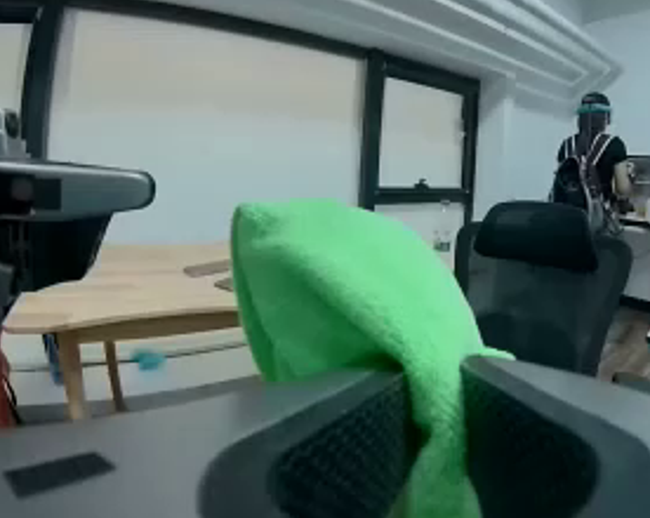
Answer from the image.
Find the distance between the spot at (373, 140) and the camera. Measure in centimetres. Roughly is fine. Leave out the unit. 215
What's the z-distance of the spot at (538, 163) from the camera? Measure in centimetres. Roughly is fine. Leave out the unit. 244
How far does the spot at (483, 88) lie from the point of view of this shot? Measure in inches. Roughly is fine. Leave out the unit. 92
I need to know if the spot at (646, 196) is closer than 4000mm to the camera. Yes
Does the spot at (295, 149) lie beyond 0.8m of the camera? Yes
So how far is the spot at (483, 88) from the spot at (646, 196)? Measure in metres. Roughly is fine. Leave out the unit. 1.49
